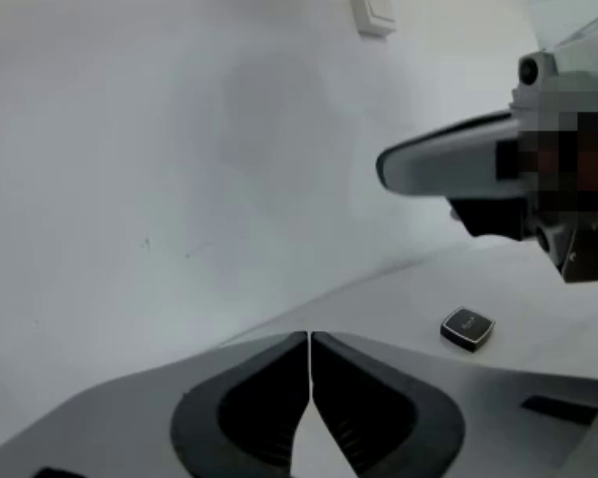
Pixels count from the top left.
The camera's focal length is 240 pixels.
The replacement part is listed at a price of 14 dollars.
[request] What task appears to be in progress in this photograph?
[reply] Possibly approaching or handling a small object
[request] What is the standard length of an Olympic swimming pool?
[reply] An Olympic swimming pool is 50 metres long.
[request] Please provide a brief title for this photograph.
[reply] Gripper View Beside a White Wall
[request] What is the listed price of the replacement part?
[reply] The replacement part is listed at 14 dollars.
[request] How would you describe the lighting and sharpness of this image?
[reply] The lighting is dim and cool in tone, and the image is rather soft, with a pixelated patch near the right edge.
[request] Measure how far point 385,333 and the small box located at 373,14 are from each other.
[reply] Approximately 60.9 cm.
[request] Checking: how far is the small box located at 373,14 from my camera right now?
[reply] Approximately 33.8 cm.
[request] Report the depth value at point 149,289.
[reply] Approximately 35.5 cm.
